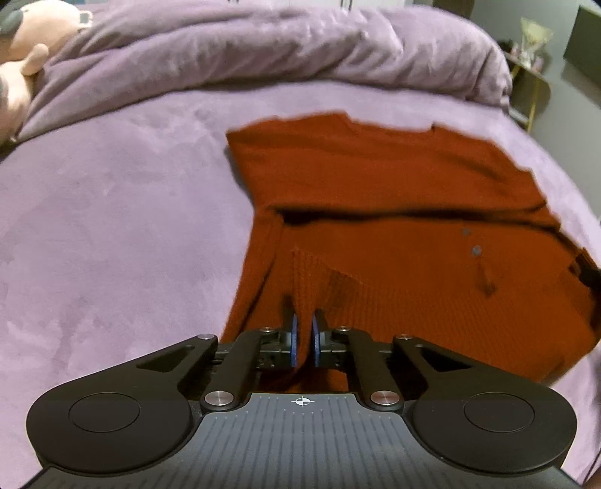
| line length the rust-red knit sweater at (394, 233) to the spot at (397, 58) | 49.4 centimeters |
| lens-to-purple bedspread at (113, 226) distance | 23.8 centimeters |
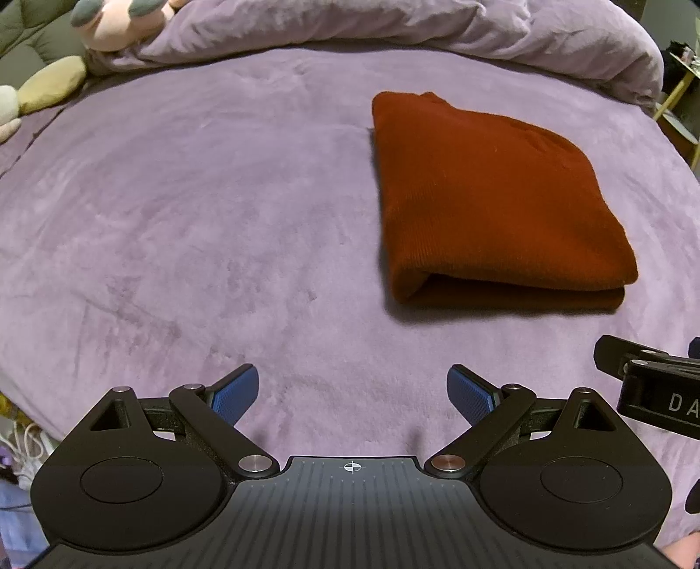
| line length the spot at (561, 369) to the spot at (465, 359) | 7.4 centimeters |
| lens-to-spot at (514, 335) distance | 20.4 centimeters |
